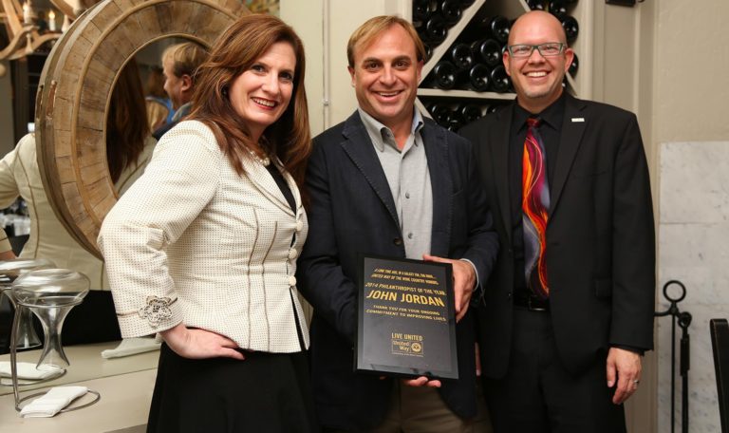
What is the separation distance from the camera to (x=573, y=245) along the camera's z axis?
229cm

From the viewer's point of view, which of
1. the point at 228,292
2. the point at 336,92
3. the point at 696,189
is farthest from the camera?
the point at 696,189

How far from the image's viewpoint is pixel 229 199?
1.66 meters

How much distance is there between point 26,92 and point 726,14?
3144 millimetres

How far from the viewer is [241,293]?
5.54 ft

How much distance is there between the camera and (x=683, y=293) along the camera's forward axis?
3.41 m

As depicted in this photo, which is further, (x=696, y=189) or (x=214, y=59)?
(x=696, y=189)

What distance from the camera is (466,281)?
6.68 feet

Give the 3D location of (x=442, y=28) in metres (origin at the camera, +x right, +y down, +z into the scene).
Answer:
(0.32, -0.77, 2.88)

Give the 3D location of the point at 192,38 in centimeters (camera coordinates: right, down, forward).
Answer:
(-60, -62, 247)

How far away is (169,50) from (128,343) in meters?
1.04

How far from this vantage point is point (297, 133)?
198 centimetres

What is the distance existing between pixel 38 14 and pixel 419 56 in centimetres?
120

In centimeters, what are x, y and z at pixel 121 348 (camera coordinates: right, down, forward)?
(-86, 46, 249)

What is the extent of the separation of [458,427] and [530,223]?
0.71m

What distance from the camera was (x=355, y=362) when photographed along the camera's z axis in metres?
1.79

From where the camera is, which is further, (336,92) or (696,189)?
(696,189)

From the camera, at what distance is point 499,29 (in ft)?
9.98

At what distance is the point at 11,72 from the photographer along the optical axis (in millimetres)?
2211

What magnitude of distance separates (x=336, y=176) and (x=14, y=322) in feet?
3.36

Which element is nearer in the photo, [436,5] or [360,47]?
[360,47]

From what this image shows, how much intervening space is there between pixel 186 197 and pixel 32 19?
109 centimetres

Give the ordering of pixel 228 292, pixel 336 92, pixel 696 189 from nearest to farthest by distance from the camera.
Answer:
pixel 228 292, pixel 336 92, pixel 696 189
